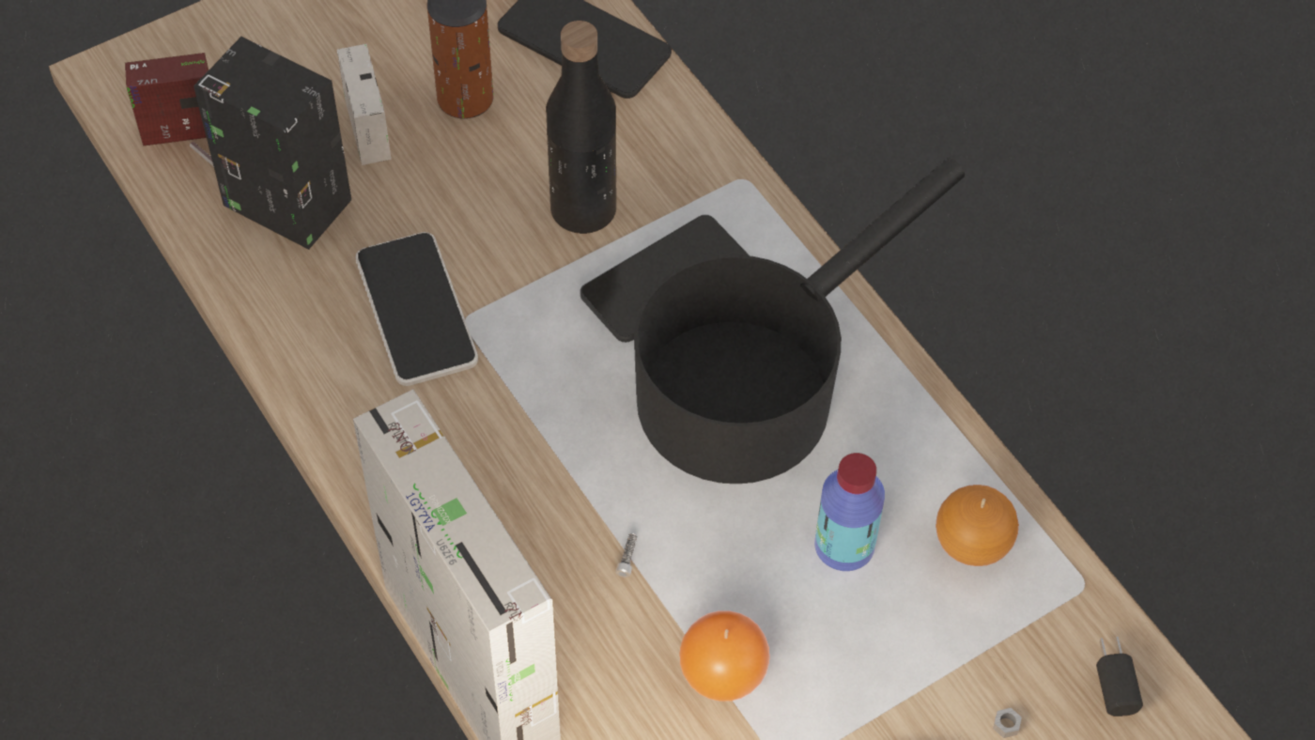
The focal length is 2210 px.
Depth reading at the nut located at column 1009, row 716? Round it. About 1.7 m.
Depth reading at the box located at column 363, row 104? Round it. About 2.0 m.
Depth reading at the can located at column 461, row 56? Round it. About 2.0 m.
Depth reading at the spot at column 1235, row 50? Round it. About 3.3 m.
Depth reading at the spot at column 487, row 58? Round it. About 2.0 m.
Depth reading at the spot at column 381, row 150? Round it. About 2.0 m.
